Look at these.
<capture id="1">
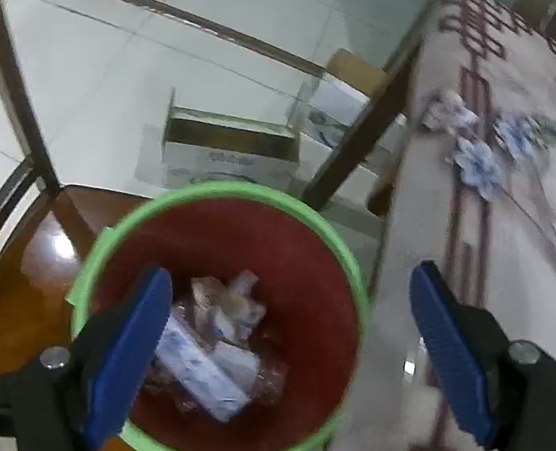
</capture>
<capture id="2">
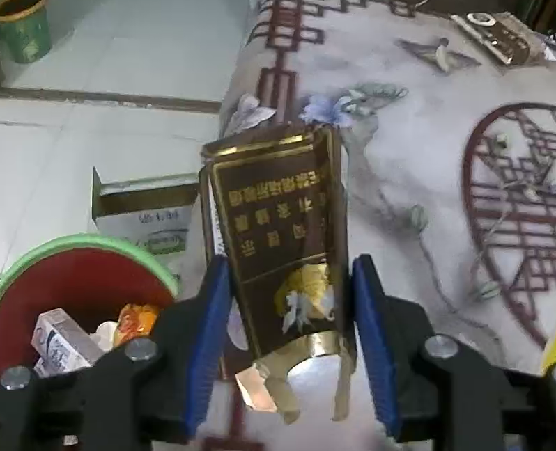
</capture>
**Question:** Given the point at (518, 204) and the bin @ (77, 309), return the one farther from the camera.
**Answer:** the bin @ (77, 309)

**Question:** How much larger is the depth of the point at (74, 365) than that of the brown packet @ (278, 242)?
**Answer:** 296 mm

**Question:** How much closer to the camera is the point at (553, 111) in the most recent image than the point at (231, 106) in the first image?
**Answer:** 732 mm

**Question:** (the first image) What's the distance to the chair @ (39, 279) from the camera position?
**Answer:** 535 mm

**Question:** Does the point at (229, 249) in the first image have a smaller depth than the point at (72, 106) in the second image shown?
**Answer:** yep

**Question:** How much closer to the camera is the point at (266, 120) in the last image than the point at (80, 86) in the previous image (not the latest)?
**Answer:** 694 mm

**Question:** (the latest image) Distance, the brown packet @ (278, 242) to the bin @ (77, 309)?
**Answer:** 441 mm

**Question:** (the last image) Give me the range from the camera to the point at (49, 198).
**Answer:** 1206 mm

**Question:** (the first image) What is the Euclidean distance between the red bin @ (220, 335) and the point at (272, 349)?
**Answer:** 61 mm

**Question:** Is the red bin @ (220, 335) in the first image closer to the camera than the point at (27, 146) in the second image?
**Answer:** yep

